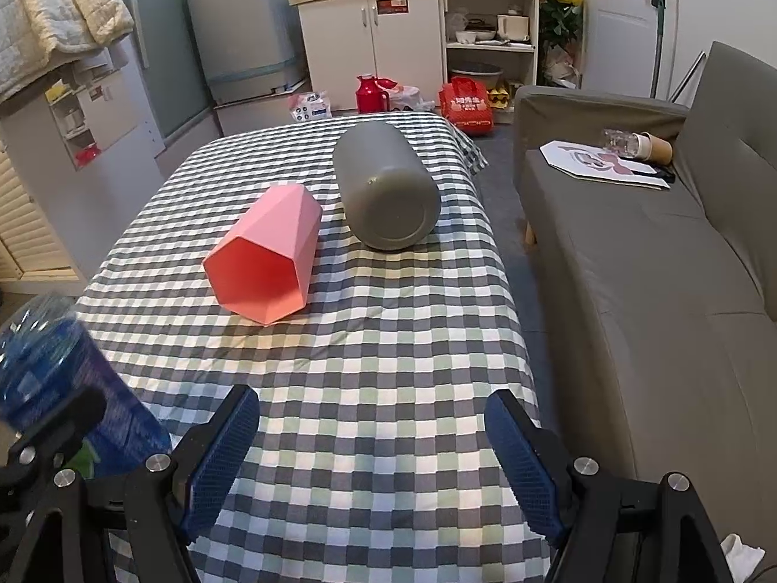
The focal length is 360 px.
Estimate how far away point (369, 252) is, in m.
0.264
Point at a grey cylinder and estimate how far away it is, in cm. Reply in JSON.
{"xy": [385, 191], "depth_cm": 22.6}
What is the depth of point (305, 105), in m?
1.586
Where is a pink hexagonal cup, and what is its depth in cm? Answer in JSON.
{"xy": [264, 260], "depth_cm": 19.8}
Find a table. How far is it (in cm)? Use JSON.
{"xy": [391, 370], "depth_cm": 19.5}
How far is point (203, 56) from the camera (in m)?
1.441
